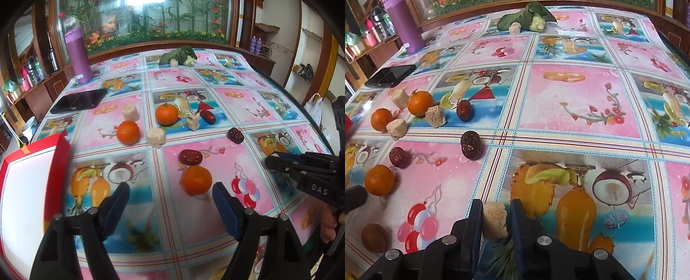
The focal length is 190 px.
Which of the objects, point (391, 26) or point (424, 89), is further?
point (391, 26)

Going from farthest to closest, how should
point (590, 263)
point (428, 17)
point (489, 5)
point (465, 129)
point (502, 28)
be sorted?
point (428, 17), point (489, 5), point (502, 28), point (465, 129), point (590, 263)

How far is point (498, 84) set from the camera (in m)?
0.234

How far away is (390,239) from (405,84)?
28.8 centimetres

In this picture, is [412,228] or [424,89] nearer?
[412,228]

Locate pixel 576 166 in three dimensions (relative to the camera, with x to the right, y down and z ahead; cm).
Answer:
(4.7, 2.0, 14.3)

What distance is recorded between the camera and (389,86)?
31.2 cm

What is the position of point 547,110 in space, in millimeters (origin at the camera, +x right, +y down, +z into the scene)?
(31, -30, 189)

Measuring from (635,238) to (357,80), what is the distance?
103.30 inches

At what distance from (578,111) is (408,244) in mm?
198

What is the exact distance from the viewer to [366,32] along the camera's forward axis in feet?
3.761

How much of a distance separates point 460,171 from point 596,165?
115 mm

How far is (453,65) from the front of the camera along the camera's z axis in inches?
12.05

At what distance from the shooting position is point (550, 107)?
0.192m

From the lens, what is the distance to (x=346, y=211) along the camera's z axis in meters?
0.089

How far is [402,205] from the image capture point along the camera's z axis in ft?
0.446

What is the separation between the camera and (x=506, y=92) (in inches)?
8.68

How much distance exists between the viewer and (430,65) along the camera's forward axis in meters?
0.337

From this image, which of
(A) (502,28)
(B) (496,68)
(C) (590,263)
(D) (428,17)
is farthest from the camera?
(D) (428,17)

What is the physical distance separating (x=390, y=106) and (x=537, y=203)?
0.286m

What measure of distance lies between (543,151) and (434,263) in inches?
4.79

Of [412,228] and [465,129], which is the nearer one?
[412,228]

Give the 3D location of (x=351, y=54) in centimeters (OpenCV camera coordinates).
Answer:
(-169.5, -98.9, 123.4)
